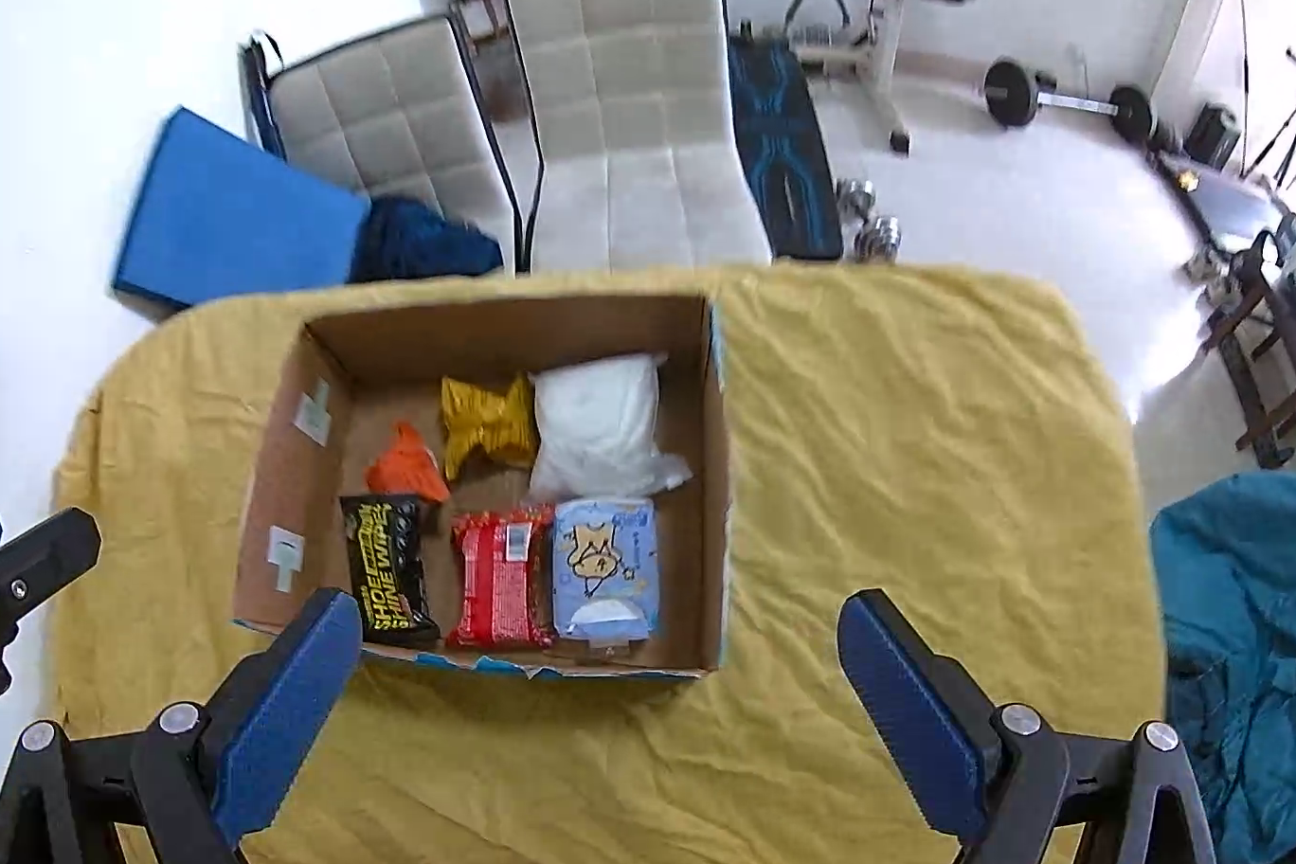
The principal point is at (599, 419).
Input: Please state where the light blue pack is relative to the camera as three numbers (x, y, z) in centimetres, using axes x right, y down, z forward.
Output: [0.4, 7.5, 38.4]
